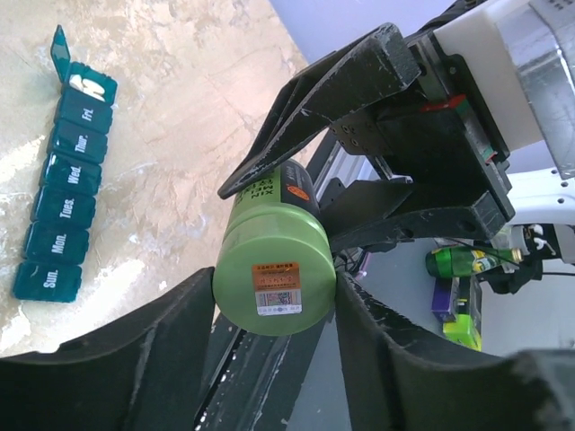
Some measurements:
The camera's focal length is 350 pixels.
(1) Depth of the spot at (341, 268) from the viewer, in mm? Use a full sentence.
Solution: Seen from the camera, the spot at (341, 268) lies at a depth of 532mm.
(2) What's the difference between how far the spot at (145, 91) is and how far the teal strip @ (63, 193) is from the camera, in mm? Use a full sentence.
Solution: Depth-wise, the spot at (145, 91) exceeds the teal strip @ (63, 193) by 97mm.
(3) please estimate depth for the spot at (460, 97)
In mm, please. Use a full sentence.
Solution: The range from the camera to the spot at (460, 97) is 135mm.
